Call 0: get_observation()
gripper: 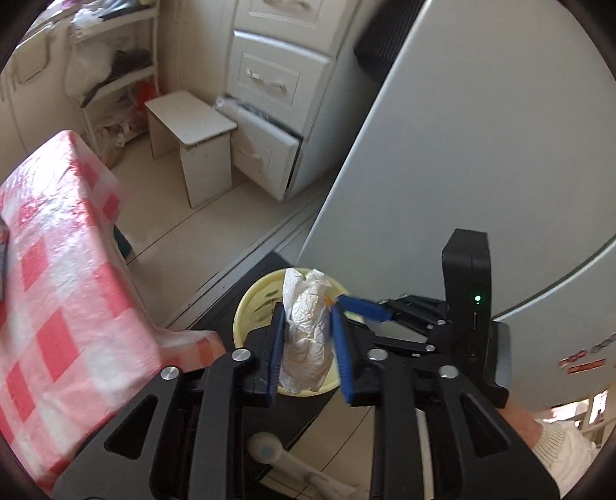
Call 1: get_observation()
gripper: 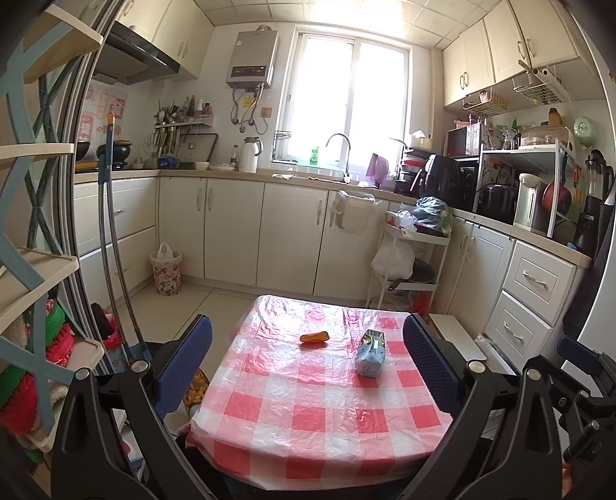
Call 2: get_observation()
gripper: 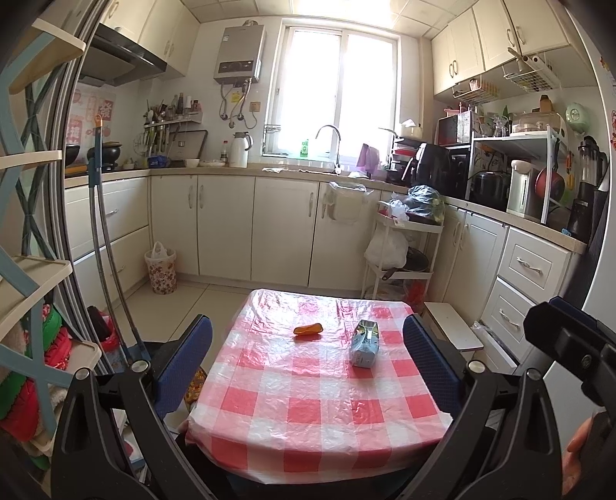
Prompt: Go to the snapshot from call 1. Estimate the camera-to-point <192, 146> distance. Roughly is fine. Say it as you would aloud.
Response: One hundred sixty-three centimetres.

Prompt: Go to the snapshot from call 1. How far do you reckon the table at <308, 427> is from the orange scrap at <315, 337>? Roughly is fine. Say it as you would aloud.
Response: Twenty-four centimetres.

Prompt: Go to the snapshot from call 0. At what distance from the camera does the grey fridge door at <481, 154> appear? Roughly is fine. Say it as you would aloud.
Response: Twenty-one centimetres.

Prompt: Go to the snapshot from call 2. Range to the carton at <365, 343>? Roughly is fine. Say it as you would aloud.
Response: Forty-six centimetres.

